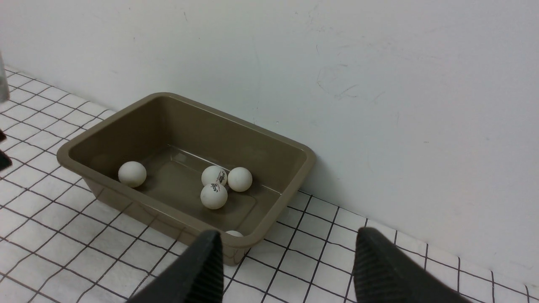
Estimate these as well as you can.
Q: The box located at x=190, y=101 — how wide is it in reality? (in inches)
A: about 8.3 in
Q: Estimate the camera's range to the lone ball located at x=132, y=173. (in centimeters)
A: about 57.0 cm
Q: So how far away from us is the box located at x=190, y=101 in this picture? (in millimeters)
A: about 629 mm
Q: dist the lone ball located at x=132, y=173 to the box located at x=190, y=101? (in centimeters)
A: about 14.9 cm
